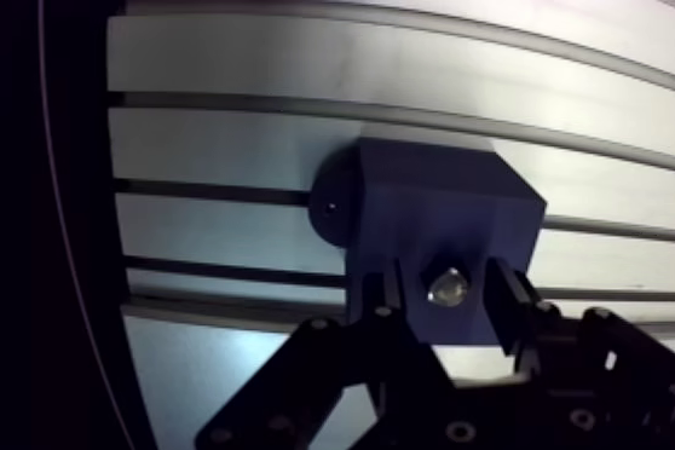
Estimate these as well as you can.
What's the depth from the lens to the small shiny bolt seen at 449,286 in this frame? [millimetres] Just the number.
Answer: 180
